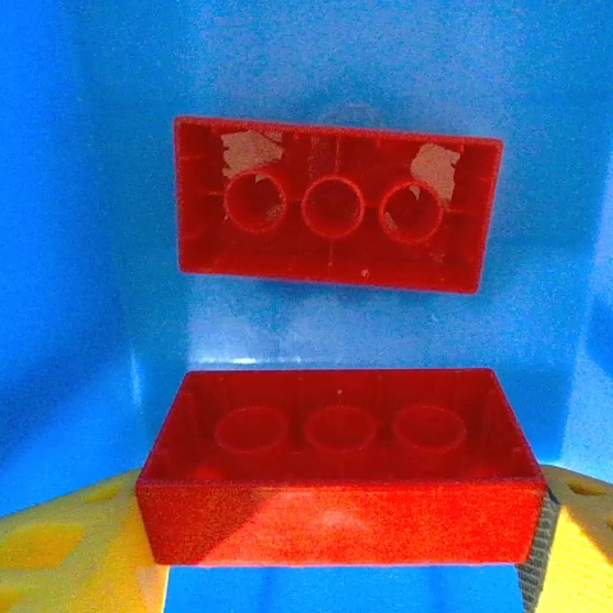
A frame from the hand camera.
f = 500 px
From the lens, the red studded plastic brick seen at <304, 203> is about 10.4 centimetres away.
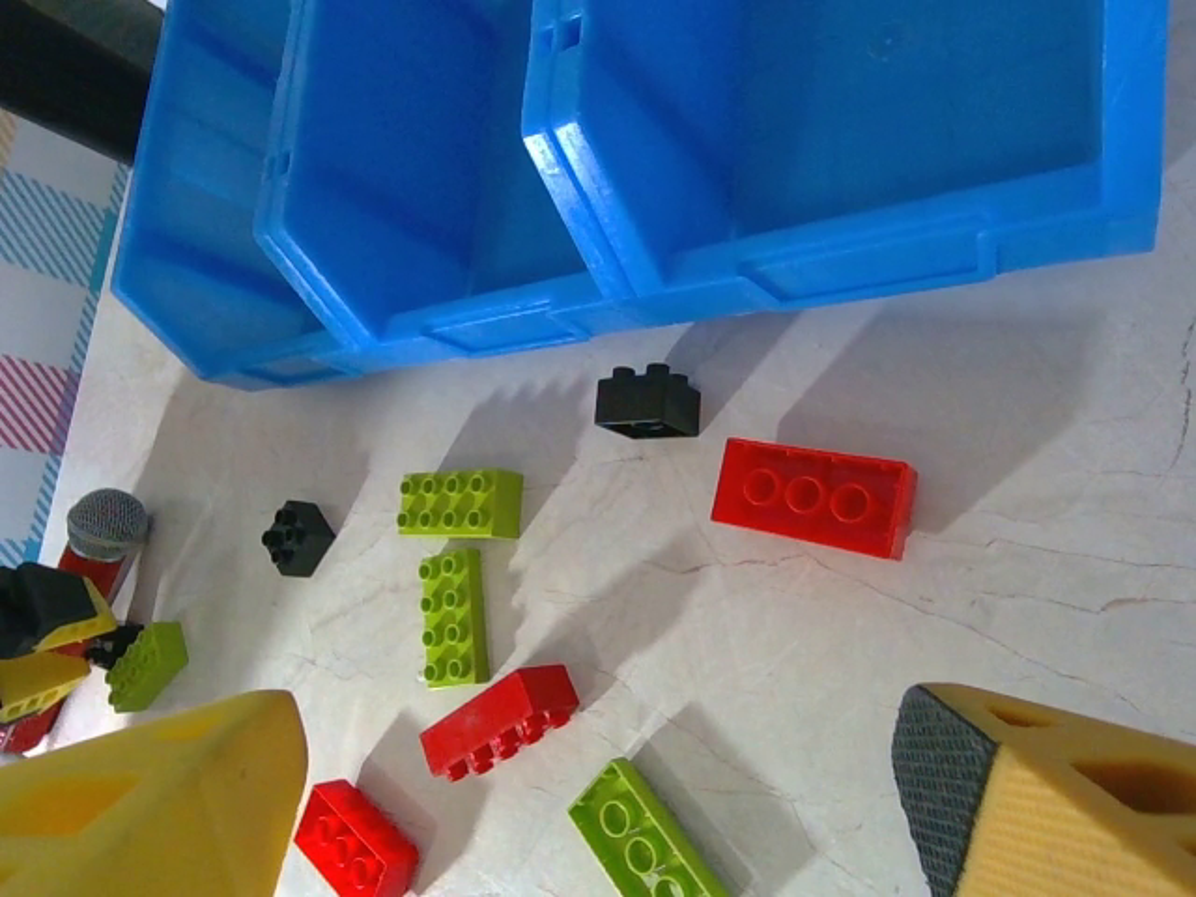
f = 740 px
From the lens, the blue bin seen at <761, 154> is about 30.7 centimetres away.
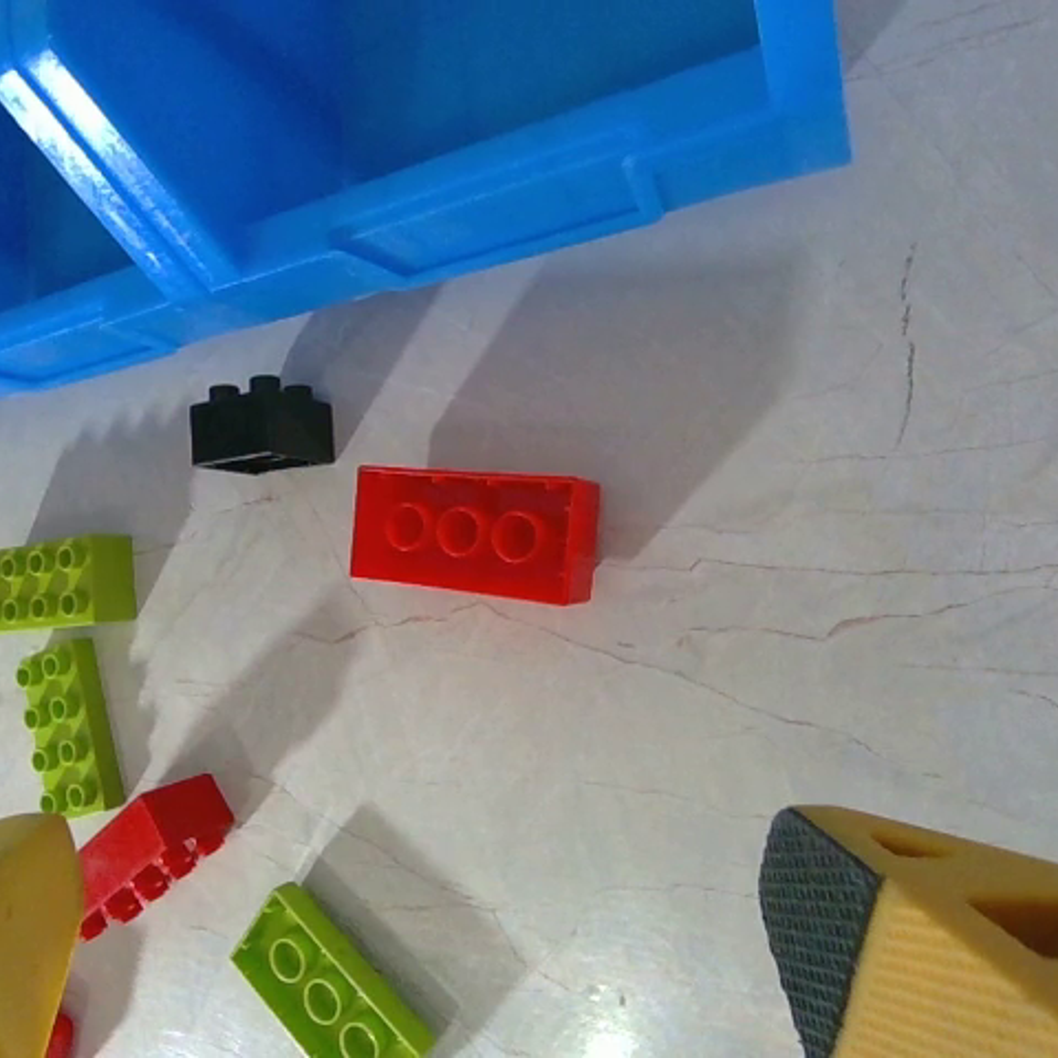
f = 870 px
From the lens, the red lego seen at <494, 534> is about 22.1 centimetres away.
